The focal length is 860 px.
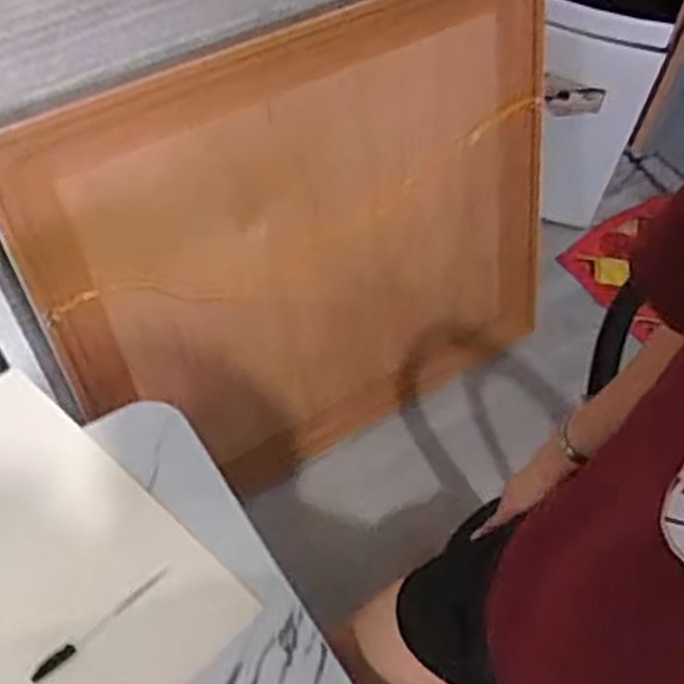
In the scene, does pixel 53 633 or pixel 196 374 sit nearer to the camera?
pixel 53 633

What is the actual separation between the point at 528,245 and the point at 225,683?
1192 millimetres

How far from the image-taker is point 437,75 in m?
1.385

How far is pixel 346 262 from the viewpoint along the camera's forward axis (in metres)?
1.503

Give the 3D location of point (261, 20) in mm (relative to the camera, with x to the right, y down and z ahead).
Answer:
(-108, -433, 1193)

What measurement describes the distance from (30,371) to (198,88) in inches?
18.38

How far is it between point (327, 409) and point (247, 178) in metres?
0.483

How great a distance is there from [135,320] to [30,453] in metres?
0.451

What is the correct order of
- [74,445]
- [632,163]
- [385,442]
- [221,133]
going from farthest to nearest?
[632,163], [385,442], [221,133], [74,445]

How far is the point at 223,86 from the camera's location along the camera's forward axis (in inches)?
46.57

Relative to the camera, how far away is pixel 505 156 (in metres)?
1.558

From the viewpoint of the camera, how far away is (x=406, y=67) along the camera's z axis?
1.345 m

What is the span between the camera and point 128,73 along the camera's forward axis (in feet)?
3.674

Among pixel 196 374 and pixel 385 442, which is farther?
pixel 385 442

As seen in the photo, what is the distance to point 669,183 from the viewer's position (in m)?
2.105

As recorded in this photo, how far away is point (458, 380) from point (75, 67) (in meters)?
0.958

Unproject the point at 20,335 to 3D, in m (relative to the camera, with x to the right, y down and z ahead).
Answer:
(-0.448, -0.008, 1.217)

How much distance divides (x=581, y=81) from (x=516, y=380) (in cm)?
60.7

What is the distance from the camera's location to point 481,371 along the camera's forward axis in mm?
1782

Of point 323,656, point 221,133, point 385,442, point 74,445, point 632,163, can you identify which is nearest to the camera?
point 323,656

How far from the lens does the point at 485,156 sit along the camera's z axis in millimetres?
1528

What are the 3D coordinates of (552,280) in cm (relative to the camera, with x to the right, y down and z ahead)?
(45.7, -13.3, 186.5)

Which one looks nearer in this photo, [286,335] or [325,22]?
[325,22]
